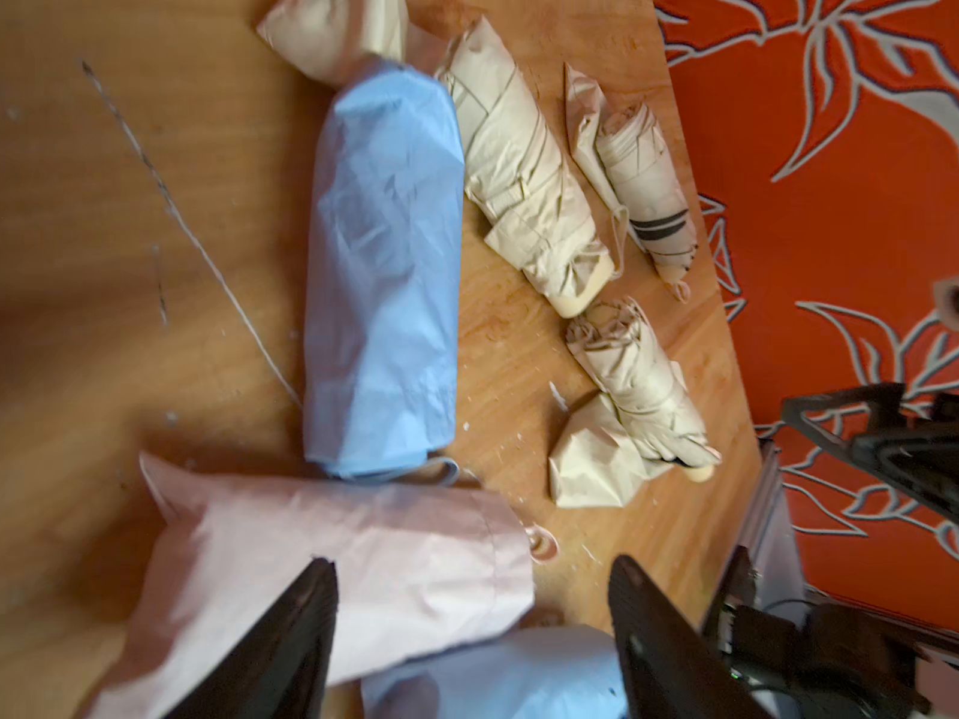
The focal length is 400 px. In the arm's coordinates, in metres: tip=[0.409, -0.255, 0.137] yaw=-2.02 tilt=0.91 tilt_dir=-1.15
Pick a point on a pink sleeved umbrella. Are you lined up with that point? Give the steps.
Pink sleeved umbrella: pixel (389, 560)
Going straight down, the gripper lands at: (341, 518)
Offset right in the image ≈ 0.019 m
Offset up in the image ≈ -0.017 m
Image right, in the arm's axes = (cos(yaw), sin(yaw)) = (cos(-2.02), sin(-2.02)) = (-0.434, -0.901)
Image up, in the arm's axes = (-sin(yaw), cos(yaw)) = (0.901, -0.434)
Move = offset right × image right + offset up × image up = 0.019 × (-0.434, -0.901) + (-0.017) × (0.901, -0.434) = (-0.024, -0.010) m
New position = tip + move = (0.409, -0.255) + (-0.024, -0.010) = (0.385, -0.265) m
Distance to move = √((-0.024)² + (-0.010)²) = 0.026 m
Lined up (within 0.02 m)? 0.026 ≥ 0.02, so no
